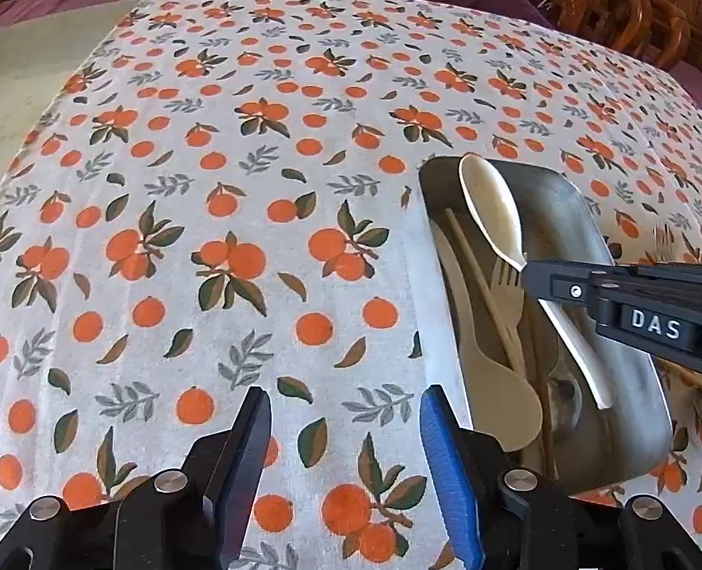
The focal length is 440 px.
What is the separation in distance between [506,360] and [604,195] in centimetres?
22.9

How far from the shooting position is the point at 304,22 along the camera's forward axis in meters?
0.483

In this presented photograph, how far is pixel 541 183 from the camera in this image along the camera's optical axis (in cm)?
28.5

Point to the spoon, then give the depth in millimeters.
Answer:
(493,218), 239 millimeters

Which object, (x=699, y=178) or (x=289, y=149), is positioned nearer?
(x=289, y=149)

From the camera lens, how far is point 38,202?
0.280 m

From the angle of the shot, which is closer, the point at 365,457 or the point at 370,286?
the point at 365,457

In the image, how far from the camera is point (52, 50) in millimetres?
425

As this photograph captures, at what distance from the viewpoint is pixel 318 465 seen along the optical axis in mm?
208

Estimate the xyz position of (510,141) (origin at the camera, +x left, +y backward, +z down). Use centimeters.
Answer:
(-15.1, -38.1, -13.6)

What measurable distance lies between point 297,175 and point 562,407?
0.802ft

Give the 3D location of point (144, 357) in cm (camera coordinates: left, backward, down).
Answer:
(11.8, -22.8, 4.1)

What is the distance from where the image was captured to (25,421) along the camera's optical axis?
0.193 metres

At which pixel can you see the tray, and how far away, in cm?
(644,396), 20.3 cm

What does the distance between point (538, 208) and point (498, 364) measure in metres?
0.134

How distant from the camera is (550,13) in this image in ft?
3.137

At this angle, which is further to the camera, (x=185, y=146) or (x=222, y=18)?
(x=222, y=18)

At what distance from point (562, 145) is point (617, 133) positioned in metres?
0.120

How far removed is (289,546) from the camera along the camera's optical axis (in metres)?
0.183
